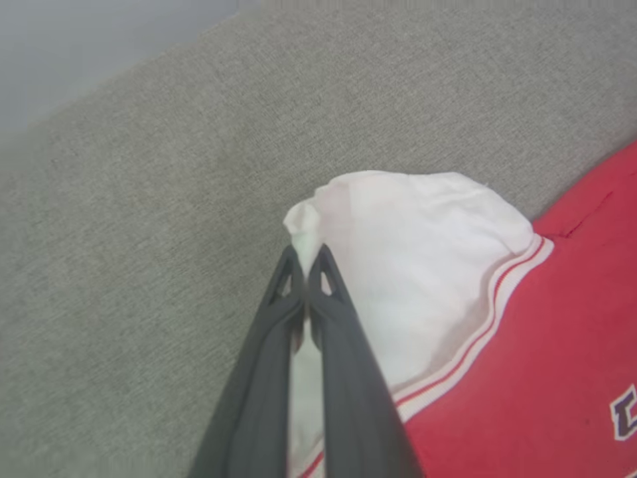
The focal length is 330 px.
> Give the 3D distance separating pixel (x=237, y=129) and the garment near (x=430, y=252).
5.0 inches
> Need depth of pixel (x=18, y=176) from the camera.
7.1 inches
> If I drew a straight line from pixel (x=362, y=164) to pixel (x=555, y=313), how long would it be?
5.2 inches
